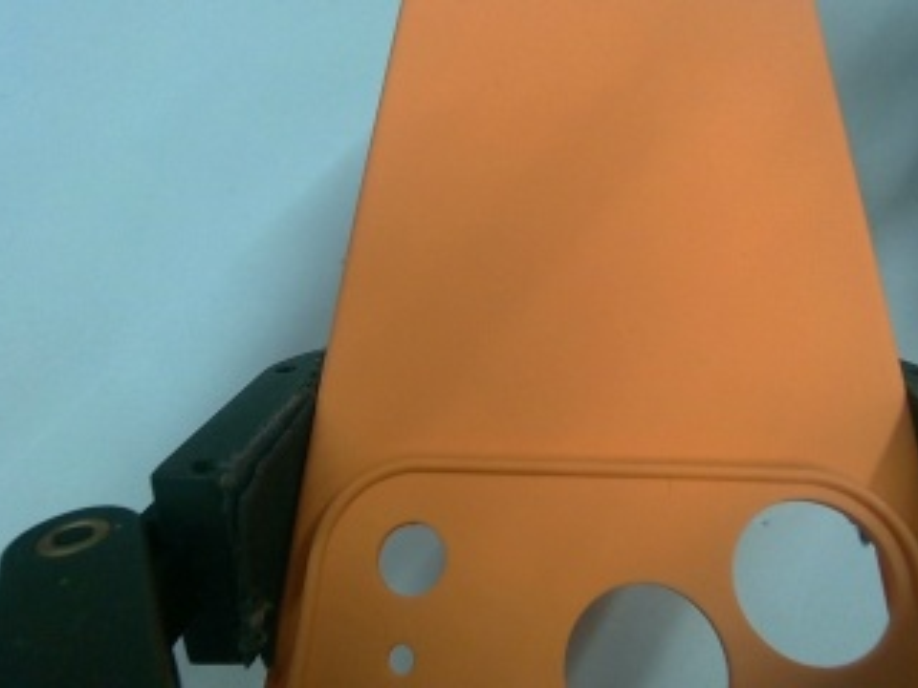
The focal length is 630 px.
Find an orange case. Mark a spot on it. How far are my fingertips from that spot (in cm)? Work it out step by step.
Where the fingertips would meet: at (586, 385), depth ≈ 11.4 cm
Orange case: at (612, 376), depth ≈ 7.3 cm
Ahead = object depth − fingertip depth = 7.3 − 11.4 = -4.1 cm
Right of the fingertips ≈ 0.0 cm
Down from the fingertips ≈ -0.4 cm
Straight-line distance = √(ahead² + right² + down²) = √((-4.1)² + 0.0² + (-0.4)²) = 4.1 cm
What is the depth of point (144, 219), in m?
0.174
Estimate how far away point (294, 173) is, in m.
0.182
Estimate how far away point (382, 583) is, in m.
0.067
